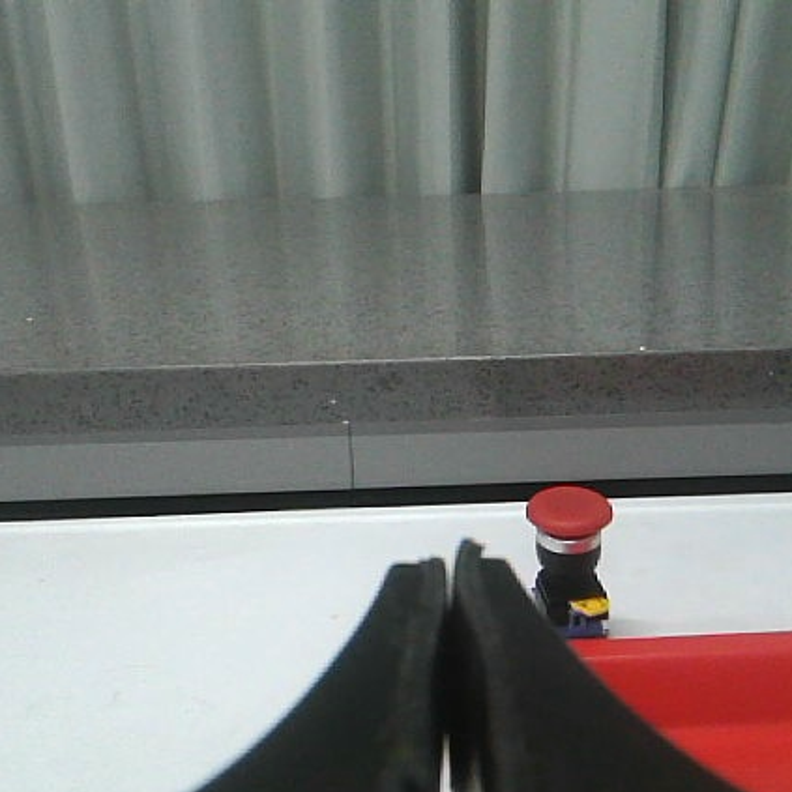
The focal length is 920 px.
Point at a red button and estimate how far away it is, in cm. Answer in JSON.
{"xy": [572, 513], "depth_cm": 40.6}
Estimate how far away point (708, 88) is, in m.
1.061
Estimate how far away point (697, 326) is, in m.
0.589
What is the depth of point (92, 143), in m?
1.107
